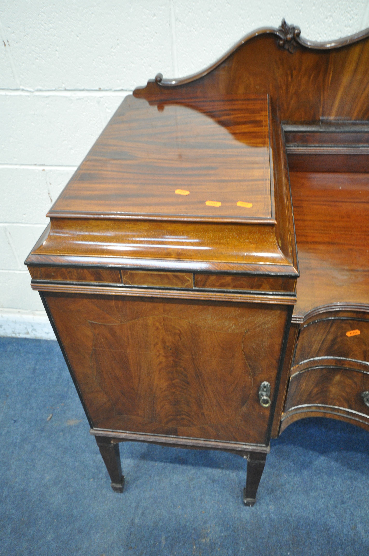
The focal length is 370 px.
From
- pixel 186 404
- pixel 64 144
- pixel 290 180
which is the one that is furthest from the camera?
pixel 64 144

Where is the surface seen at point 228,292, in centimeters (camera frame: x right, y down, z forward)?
(6, 2, 50)

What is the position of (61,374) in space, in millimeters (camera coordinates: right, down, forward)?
(-428, 336, 1280)

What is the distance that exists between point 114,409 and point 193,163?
1.59 ft

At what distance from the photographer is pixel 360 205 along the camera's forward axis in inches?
29.3

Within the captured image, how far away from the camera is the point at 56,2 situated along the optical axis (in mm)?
806

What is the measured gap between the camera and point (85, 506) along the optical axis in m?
0.94

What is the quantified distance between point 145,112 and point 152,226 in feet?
1.10

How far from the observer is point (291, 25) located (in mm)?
695

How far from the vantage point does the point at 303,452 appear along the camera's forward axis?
1.03m

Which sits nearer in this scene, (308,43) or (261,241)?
(261,241)

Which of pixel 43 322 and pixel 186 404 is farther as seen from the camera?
pixel 43 322

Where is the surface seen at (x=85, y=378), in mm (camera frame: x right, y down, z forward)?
(-181, 185, 675)

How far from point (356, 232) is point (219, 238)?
1.15 feet

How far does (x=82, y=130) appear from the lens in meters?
0.96

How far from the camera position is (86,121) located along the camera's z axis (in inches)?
37.4

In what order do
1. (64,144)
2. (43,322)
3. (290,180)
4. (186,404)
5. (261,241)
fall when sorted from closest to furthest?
(261,241) → (186,404) → (290,180) → (64,144) → (43,322)

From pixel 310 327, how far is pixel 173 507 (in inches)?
24.6

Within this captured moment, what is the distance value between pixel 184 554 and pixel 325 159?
0.95 meters

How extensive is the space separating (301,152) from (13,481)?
3.65ft

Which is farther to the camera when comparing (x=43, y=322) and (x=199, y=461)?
(x=43, y=322)

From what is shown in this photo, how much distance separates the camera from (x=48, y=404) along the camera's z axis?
119 centimetres

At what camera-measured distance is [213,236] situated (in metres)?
0.49
